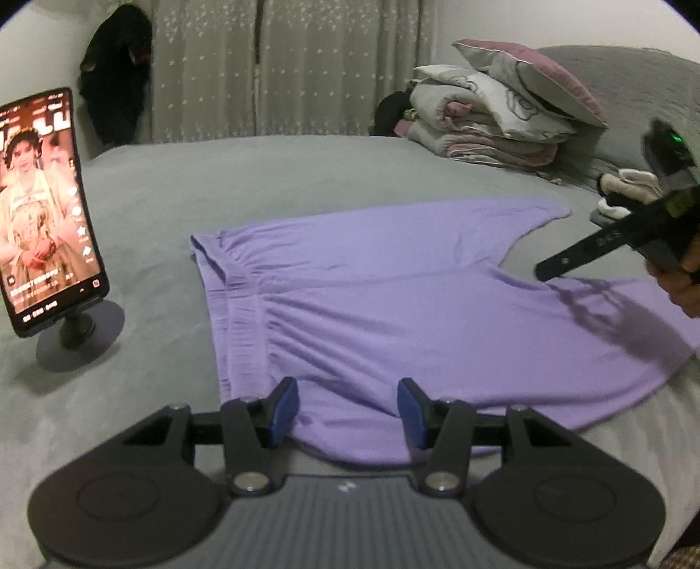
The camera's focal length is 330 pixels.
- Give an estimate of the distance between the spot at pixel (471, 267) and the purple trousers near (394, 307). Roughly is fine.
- ~11 cm
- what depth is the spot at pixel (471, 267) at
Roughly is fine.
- Around 29 cm.
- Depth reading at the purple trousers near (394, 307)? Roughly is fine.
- Close to 22 cm.
